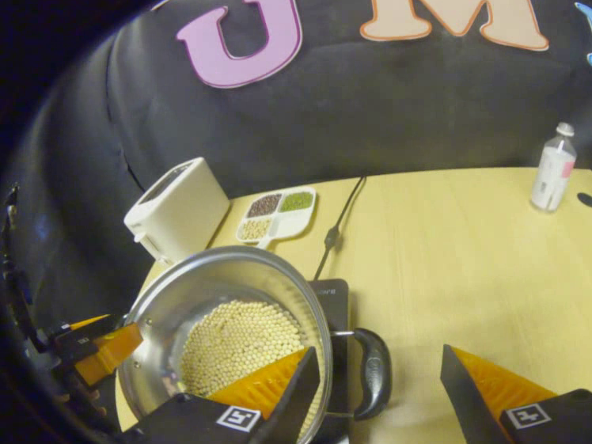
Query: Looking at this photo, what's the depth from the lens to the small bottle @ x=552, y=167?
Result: It's about 241 millimetres away.
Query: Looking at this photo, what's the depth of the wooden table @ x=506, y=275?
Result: It's about 249 millimetres away.
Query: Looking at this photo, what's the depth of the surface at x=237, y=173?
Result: It's about 585 millimetres away.
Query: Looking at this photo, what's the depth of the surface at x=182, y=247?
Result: It's about 450 millimetres away.
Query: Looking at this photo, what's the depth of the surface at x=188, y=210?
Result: It's about 472 millimetres away.
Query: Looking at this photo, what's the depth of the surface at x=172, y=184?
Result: It's about 443 millimetres away.
